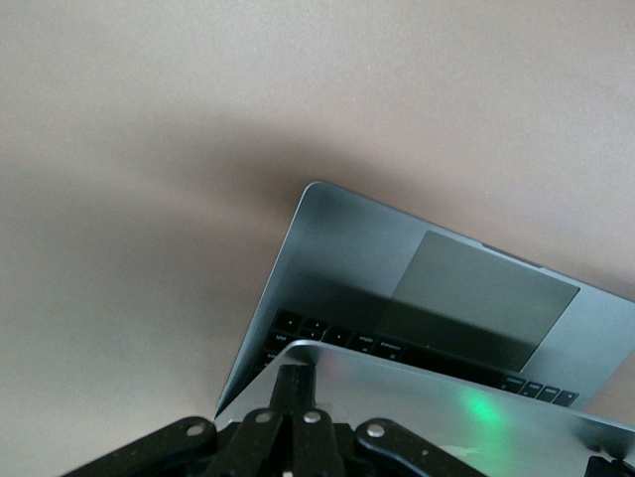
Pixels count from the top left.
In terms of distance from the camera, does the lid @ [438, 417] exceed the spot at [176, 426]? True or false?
true
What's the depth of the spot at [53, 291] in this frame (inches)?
roughly 9.7 inches
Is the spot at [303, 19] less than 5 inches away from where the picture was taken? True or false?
false
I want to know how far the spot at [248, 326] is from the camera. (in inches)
roughly 10.7 inches
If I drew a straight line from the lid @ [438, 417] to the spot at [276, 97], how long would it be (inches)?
roughly 7.7 inches
